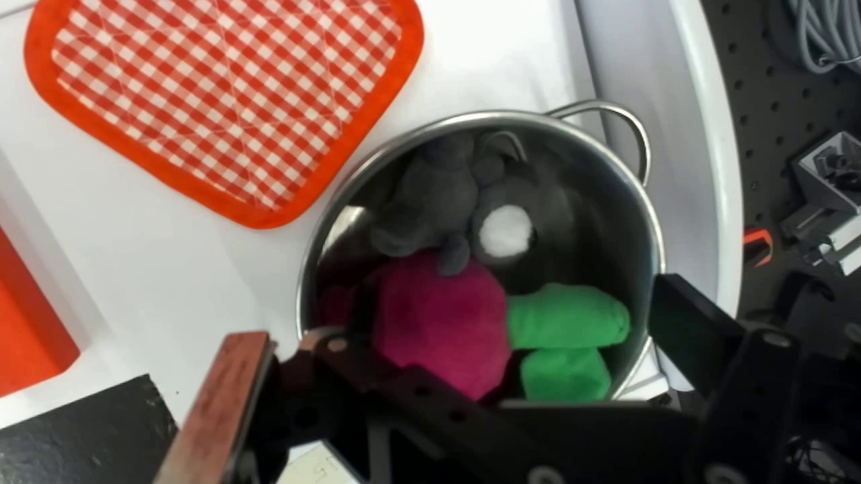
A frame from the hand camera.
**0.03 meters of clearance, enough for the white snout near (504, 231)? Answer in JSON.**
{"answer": true}

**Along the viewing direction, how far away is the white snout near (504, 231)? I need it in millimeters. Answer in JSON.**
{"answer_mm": 179}

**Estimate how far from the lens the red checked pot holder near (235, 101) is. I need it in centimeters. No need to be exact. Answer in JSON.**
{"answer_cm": 18}

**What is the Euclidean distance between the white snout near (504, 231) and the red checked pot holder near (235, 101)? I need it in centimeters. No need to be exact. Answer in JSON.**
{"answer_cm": 11}

